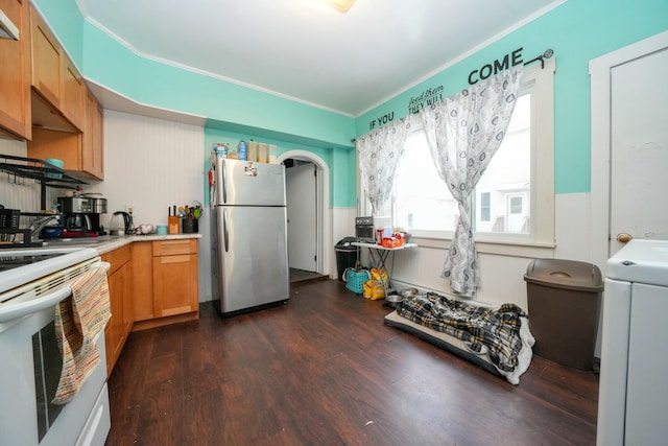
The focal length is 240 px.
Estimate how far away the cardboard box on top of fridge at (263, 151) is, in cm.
293.2
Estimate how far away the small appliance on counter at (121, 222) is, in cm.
246.5
